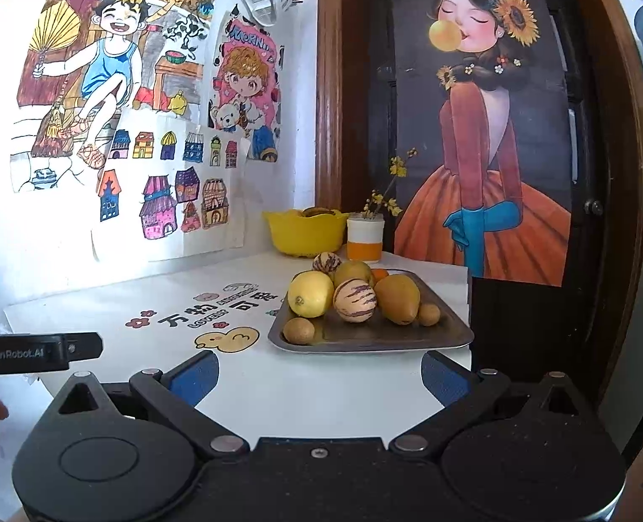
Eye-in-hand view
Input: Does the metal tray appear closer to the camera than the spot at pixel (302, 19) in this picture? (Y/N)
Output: Y
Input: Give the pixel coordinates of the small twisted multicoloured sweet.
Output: I can't tell, because I don't see any small twisted multicoloured sweet.
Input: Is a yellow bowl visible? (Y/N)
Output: Y
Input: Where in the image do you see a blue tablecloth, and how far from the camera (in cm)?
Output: I don't see the blue tablecloth anywhere in the frame.
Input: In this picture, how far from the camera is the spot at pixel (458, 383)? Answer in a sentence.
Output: The distance from the camera to the spot at pixel (458, 383) comes out to 9.0 cm.
